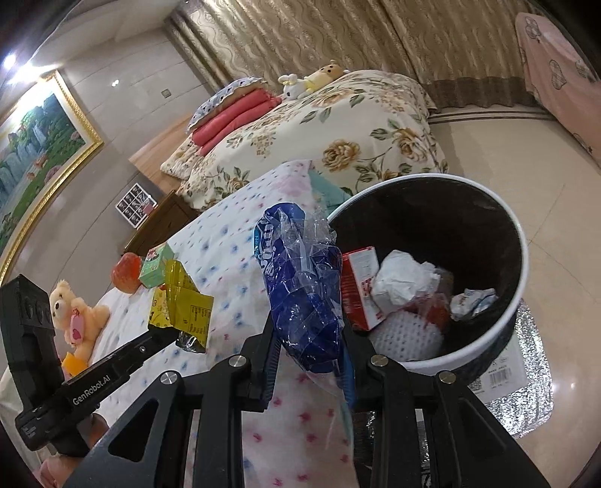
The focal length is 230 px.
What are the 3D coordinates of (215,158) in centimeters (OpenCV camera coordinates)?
(-48.8, -54.2, 111.2)

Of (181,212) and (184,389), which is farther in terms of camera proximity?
(181,212)

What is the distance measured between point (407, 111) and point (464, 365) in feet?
2.587

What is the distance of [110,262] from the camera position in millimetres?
1230

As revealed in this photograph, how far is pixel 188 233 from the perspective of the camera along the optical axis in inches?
16.98

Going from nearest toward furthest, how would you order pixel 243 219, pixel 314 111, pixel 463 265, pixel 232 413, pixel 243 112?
1. pixel 232 413
2. pixel 463 265
3. pixel 243 219
4. pixel 314 111
5. pixel 243 112

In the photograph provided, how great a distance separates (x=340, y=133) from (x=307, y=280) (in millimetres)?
773

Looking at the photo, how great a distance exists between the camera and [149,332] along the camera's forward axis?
14.3 cm

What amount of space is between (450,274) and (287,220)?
0.700 feet

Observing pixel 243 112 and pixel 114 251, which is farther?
pixel 114 251

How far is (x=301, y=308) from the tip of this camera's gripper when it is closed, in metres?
0.037

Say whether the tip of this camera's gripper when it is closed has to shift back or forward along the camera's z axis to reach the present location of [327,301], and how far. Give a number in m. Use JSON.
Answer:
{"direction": "back", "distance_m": 0.030}

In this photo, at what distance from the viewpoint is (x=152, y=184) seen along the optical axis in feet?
4.506

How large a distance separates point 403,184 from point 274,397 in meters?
0.235

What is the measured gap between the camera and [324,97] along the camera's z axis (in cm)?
74.4

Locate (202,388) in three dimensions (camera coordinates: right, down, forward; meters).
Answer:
(-0.036, 0.045, 0.065)

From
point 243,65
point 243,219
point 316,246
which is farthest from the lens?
point 243,65

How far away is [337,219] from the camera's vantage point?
0.803 feet

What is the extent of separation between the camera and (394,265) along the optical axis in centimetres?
22.4

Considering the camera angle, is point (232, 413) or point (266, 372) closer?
point (232, 413)

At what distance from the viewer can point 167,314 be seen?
0.142 m

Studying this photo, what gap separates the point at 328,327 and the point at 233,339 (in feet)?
0.384

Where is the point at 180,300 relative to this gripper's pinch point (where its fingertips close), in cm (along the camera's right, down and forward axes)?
(-8.5, -0.8, 0.9)

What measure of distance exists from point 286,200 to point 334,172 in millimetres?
615

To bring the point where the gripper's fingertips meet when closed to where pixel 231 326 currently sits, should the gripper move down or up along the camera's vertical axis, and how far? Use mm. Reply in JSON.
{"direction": "down", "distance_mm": 23}

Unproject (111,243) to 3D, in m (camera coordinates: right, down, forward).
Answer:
(-1.403, -0.100, 1.237)

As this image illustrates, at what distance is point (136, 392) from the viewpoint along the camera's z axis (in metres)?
0.191
